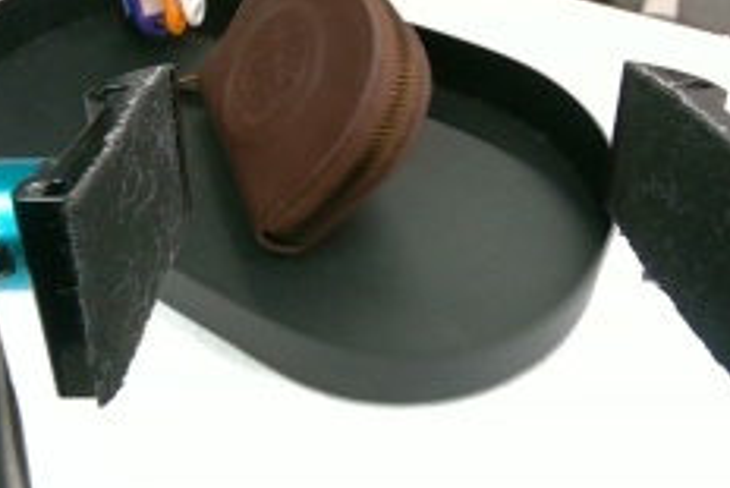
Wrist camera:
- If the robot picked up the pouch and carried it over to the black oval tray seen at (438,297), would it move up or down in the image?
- down
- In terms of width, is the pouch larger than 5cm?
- yes
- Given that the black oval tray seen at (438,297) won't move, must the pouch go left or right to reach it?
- right
